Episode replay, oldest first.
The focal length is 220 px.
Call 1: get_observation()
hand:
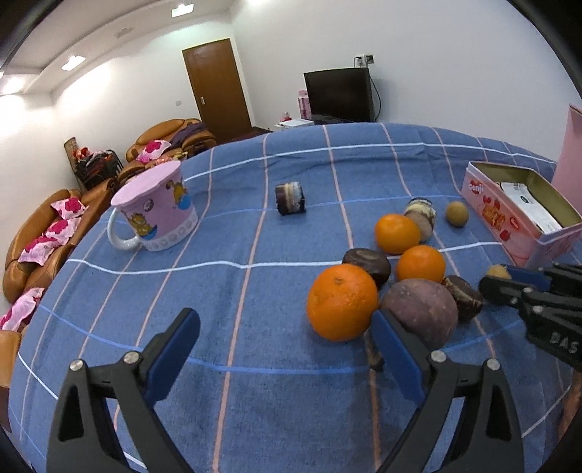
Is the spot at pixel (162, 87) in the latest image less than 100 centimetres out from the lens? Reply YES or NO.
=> NO
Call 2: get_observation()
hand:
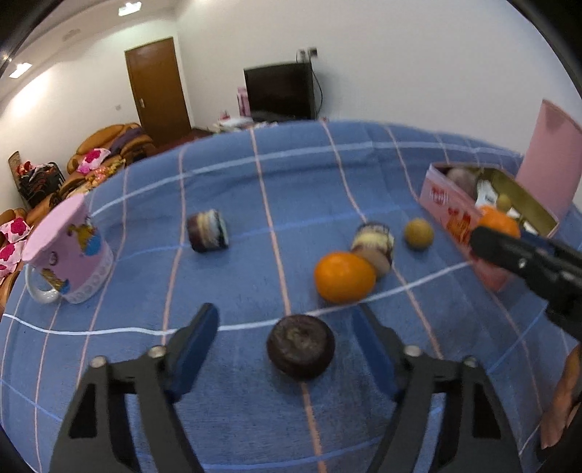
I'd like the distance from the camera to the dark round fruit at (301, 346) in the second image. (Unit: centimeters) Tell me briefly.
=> Close to 10.8 centimetres.
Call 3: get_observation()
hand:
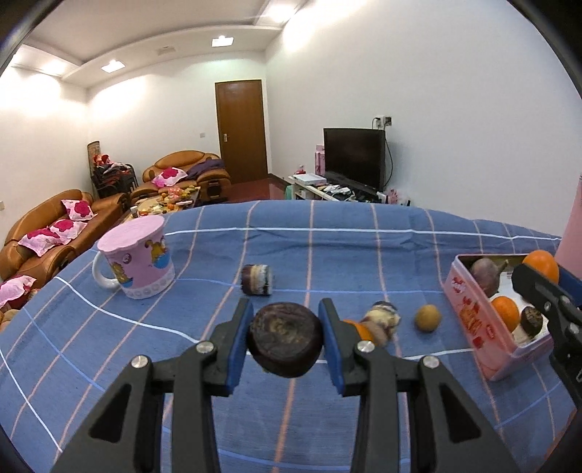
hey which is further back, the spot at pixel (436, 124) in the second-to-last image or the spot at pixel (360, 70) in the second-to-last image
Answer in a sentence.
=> My answer is the spot at pixel (360, 70) in the second-to-last image.
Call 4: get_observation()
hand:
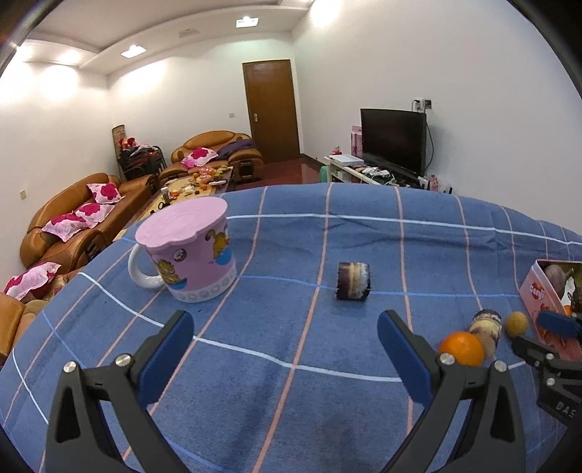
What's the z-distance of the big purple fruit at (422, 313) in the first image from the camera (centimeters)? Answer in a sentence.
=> The big purple fruit at (422, 313) in the first image sits about 9.3 centimetres away.
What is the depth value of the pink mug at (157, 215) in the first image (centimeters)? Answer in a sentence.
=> It's roughly 21.9 centimetres from the lens.
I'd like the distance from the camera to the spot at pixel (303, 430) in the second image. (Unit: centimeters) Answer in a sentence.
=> The spot at pixel (303, 430) in the second image sits about 9.1 centimetres away.
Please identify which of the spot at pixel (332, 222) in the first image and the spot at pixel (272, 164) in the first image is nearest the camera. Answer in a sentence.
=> The spot at pixel (332, 222) in the first image is closer to the camera.
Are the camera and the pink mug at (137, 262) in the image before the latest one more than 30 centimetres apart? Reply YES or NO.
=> NO
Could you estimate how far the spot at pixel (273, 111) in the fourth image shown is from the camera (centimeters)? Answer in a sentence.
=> The camera is 356.3 centimetres from the spot at pixel (273, 111) in the fourth image shown.
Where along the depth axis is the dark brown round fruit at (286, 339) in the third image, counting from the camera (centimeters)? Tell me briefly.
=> About 9.5 centimetres from the camera.
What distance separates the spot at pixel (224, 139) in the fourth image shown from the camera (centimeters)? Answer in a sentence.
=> The depth is 326.4 centimetres.
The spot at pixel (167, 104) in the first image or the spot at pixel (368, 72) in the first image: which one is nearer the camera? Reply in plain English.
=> Should be the spot at pixel (368, 72) in the first image.
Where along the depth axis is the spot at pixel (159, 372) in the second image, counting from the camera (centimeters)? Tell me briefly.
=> 5.9 centimetres from the camera.
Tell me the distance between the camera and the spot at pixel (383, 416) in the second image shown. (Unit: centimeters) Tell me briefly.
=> 8.9 centimetres from the camera.
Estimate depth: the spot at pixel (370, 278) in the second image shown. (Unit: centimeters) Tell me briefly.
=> 13.8 centimetres from the camera.
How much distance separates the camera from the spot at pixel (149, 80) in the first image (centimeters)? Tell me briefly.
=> Looks like 245.9 centimetres.
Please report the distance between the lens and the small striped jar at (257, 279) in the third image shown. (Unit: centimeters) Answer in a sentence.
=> I'd estimate 23.5 centimetres.
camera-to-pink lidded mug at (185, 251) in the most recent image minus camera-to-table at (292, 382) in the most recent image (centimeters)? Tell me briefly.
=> 4.4 centimetres farther.
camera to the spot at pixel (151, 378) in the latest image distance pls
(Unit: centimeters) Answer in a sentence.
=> It's roughly 6.0 centimetres from the lens.
